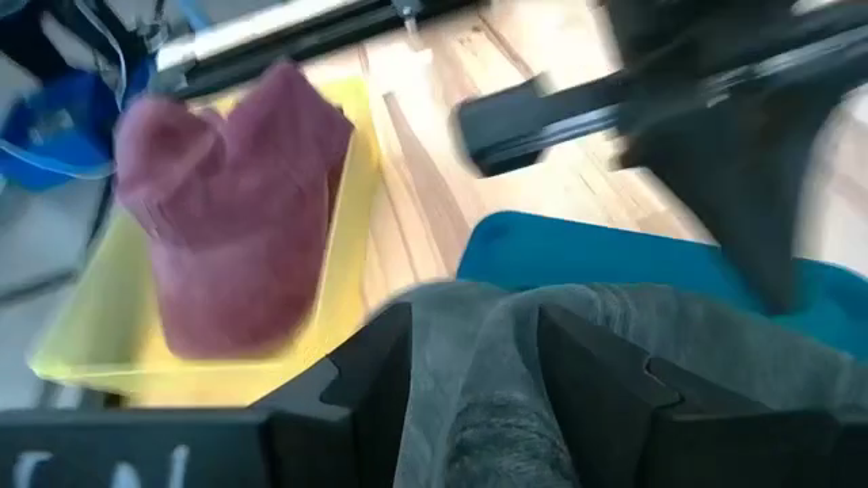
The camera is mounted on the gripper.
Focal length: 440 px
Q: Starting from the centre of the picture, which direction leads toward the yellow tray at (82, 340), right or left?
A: Left
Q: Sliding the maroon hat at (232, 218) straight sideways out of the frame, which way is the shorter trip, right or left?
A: Left
